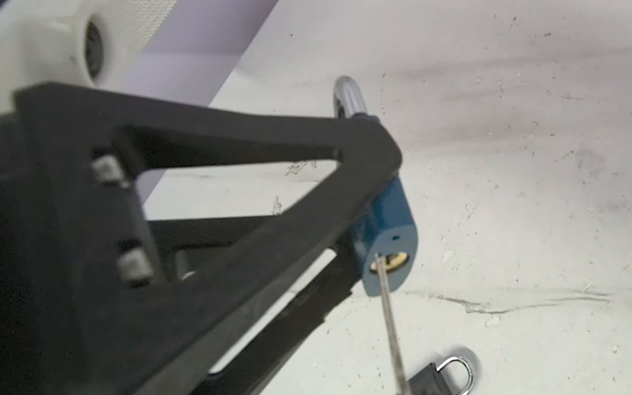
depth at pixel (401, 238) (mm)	118
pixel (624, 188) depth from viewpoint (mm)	284
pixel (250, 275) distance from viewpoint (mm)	93
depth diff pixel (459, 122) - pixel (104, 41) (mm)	204
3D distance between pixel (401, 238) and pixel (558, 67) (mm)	296
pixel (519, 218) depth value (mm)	321
